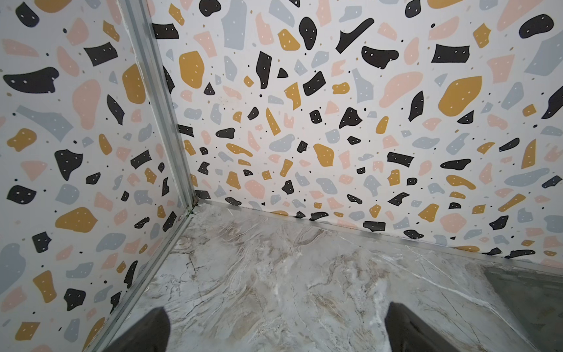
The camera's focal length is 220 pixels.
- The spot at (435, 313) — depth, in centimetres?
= 42.3
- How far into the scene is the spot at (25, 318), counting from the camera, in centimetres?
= 29.8
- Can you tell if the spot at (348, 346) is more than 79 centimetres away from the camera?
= No
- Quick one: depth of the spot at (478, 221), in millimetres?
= 521
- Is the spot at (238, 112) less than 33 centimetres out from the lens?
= No
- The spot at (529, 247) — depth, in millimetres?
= 526
